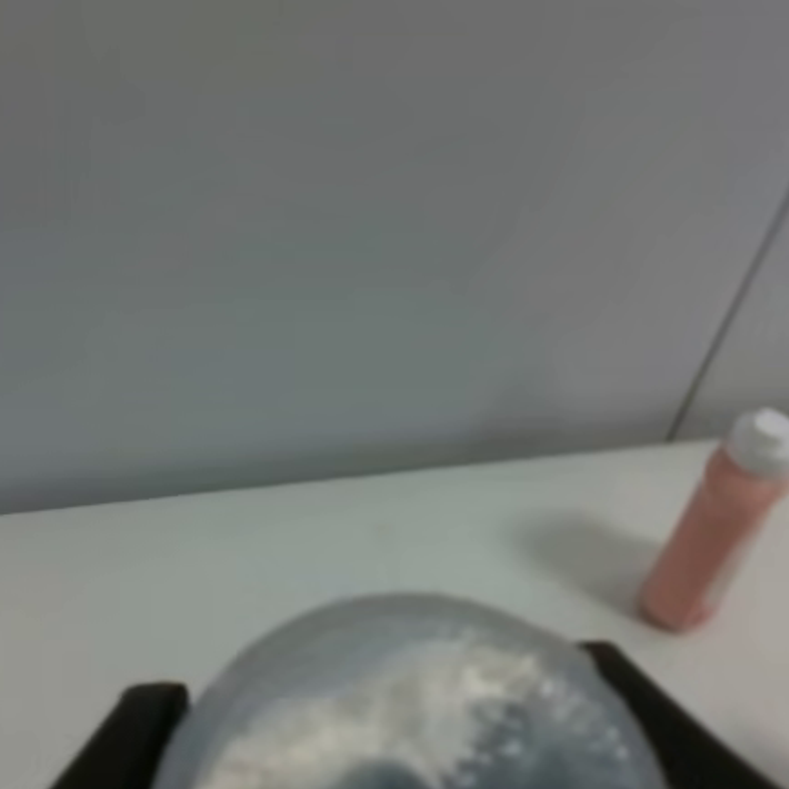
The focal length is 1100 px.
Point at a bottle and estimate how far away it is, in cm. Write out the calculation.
Pixel: (749, 471)
Opposite edges: (690, 501), (752, 539)
Span in pixels = sqrt((752 - 690)^2 + (539 - 501)^2) = 73 px
Real span ≈ 3.2 cm
Distance = focal length * real span / span in pixels = 1100 * 3.2 / 73 = 48.2 cm
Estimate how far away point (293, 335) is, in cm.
52.1
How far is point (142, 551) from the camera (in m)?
0.508
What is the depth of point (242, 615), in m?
0.493
